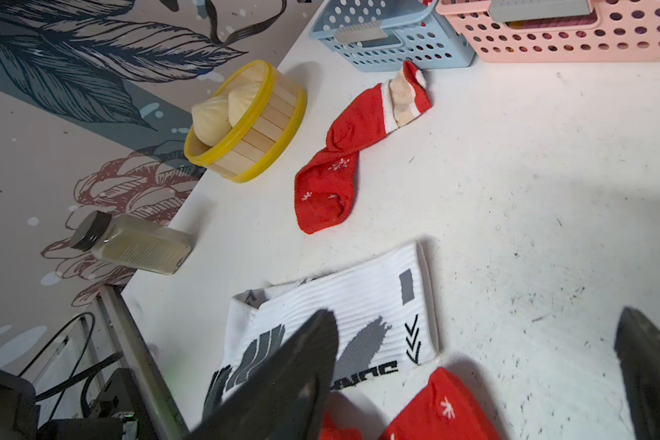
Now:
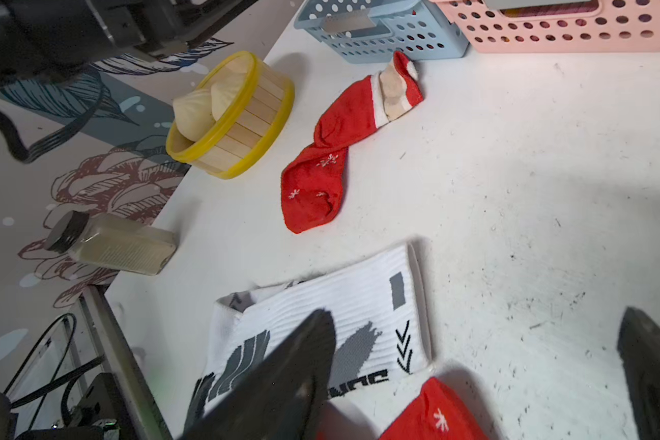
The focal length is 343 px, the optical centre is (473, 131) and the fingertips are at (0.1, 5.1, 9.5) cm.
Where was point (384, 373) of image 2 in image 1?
[393, 364]
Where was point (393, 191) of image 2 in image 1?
[402, 193]
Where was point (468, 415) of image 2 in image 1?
[473, 402]
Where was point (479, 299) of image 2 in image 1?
[484, 294]
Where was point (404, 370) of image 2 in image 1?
[413, 362]
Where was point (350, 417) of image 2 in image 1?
[360, 407]
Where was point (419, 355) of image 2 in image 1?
[427, 347]
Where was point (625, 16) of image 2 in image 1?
[622, 28]
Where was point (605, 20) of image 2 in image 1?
[603, 32]
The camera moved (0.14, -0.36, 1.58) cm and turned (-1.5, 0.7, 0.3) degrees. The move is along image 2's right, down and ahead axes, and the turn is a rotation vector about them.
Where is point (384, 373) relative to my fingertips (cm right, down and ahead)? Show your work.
In image 1: (393, 364)
Lens distortion: small
With the camera's turn undone = (393, 364) rotated by (1.5, -0.7, -0.3) degrees = (391, 352)
Shift in y = 352 - 373 = -21 px
Pixels from centre = 352 - 131 = 221 px
Depth = (focal length * move down - pixels from centre * move ahead) / shift = (343 * (-0.36) - 221 * 1.58) / (-21) = (-123.48 - 349.18) / (-21) = -472.66 / (-21) = 22.5 cm
Right of the camera ~ -5.9 cm
Down from the camera ~ 14.9 cm
Offset = (right, down, depth) - fingertips = (-5.9, 14.9, 22.5) - (0.1, 5.1, 9.5) = (-6.0, 9.8, 13.0) cm
Between the fingers? no
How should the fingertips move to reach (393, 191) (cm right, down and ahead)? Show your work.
In image 1: (402, 193)
Lens distortion: small
With the camera's turn undone = (402, 193) rotated by (1.5, -0.7, -0.3) degrees = (398, 184)
Shift in y = 184 - 191 = -7 px, too small to triangulate
Depth by eye ~ 32.1 cm
Right of the camera ~ -7.5 cm
Down from the camera ~ 5.3 cm
Offset = (right, down, depth) - fingertips = (-7.5, 5.3, 32.1) - (0.1, 5.1, 9.5) = (-7.6, 0.2, 22.6) cm
Between the fingers? no
